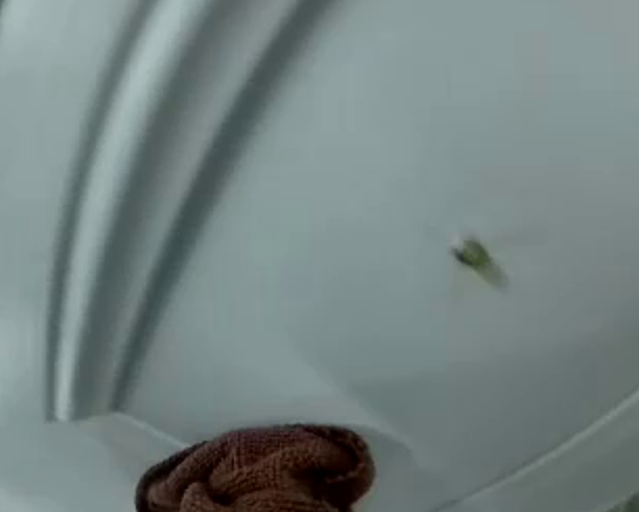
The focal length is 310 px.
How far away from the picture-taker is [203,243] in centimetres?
5.7

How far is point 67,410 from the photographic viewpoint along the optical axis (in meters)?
0.068

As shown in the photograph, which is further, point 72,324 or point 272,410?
point 272,410

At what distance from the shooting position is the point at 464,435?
0.080 m

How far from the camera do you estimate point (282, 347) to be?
66 millimetres

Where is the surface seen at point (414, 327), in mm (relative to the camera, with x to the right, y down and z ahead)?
(20, 14, 66)

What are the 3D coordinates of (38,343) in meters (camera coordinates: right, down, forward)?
(-0.070, 0.017, 0.058)

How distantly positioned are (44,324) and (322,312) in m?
0.066

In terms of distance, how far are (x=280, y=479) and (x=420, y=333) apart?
52 mm

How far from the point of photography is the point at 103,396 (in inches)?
2.64

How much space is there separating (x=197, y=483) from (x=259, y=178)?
82 millimetres

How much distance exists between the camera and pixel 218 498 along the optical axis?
6.6 cm

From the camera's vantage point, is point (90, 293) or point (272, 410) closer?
point (90, 293)

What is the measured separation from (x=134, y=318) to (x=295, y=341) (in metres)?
0.036

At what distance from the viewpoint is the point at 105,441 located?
7.5 centimetres

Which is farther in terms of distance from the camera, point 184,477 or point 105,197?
point 184,477

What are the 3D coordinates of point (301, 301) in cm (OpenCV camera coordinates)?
(-0.3, 0.9, 6.3)

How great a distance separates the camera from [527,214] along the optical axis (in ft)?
0.194

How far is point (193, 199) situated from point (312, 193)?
0.067 feet

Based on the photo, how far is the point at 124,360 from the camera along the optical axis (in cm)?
6.4

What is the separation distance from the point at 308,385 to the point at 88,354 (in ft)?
0.181
